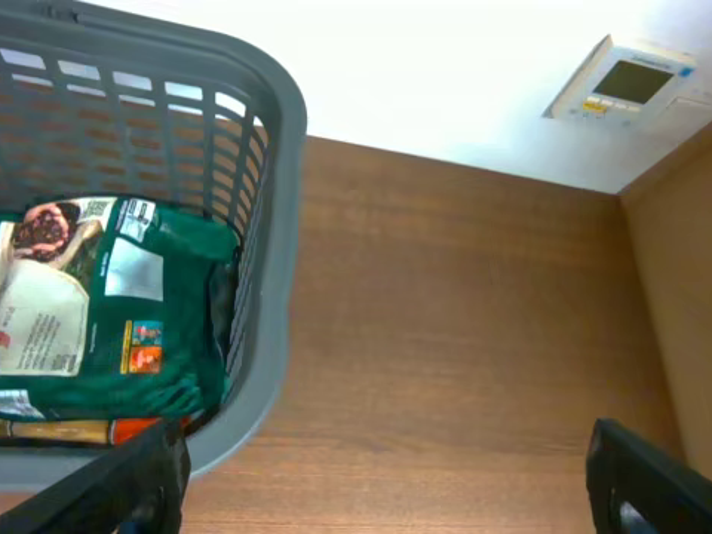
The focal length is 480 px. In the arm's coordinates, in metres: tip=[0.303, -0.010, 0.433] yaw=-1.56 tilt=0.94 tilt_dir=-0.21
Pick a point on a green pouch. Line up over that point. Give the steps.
Green pouch: at (71, 338)
Where the gripper would land: (258, 501)
Gap right in the image ≈ -0.165 m
Gap up in the image ≈ 0.109 m
Image right, in the arm's axes = (cos(yaw), sin(yaw)) = (cos(-1.56), sin(-1.56)) = (0.011, -1.000)
Image up, in the arm's axes = (-sin(yaw), cos(yaw)) = (1.000, 0.011)
Move = gap right × image right + gap up × image up = -0.165 × (0.011, -1.000) + 0.109 × (1.000, 0.011) = (0.107, 0.166) m
Target = tip + move = (0.303, -0.010) + (0.107, 0.166) = (0.410, 0.156) m
Distance to move = √(0.107² + 0.166²) = 0.197 m
Already lined up (within 0.02 m)? 0.197 ≥ 0.02, so no
